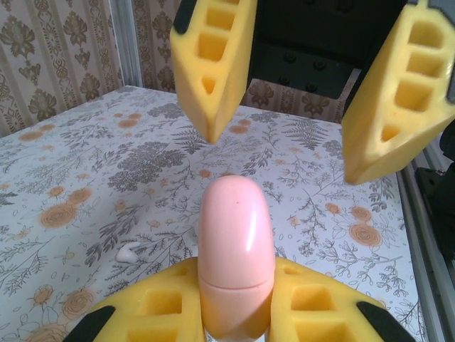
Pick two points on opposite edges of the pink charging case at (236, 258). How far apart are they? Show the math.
Physical span: about 1.9 cm
Edge pixels: (197, 258), (274, 258)
Span in the image = 274 - 197 = 77 px
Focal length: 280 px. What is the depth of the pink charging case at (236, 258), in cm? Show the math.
Depth = focal length * physical span / span in the image = 280 * 1.9 / 77 = 6.9 cm
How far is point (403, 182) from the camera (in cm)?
45.6
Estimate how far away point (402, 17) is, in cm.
9.4
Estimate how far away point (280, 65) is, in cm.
15.2
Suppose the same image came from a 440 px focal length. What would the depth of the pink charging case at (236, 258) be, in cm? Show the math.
Depth = focal length * physical span / span in the image = 440 * 1.9 / 77 = 10.9 cm
